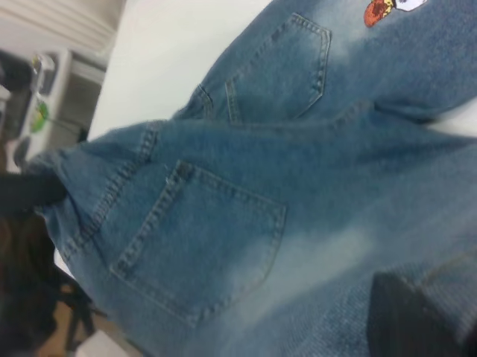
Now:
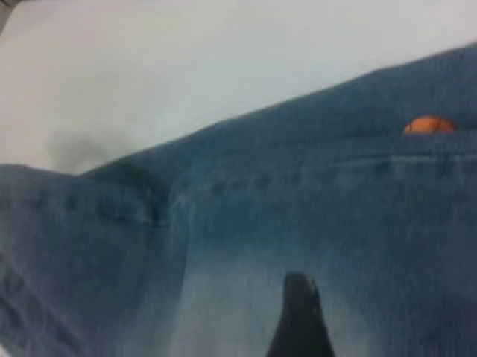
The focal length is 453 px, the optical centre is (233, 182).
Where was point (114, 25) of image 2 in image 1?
out of view
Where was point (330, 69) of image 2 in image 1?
out of view
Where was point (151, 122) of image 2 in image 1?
out of view
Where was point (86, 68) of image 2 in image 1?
out of view
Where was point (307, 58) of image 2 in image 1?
out of view
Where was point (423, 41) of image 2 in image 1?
out of view
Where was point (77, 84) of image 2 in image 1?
out of view
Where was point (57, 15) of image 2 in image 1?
out of view
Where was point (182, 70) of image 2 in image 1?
out of view
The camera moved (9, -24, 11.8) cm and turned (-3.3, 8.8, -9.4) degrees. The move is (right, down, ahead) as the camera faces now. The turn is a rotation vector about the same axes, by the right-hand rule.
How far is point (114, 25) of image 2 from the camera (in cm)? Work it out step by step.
Match in image 1: out of view, so can't triangulate
Estimated depth: about 50.9 cm
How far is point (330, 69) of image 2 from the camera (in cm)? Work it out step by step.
Match in image 1: out of view, so can't triangulate
Estimated depth: about 31.9 cm
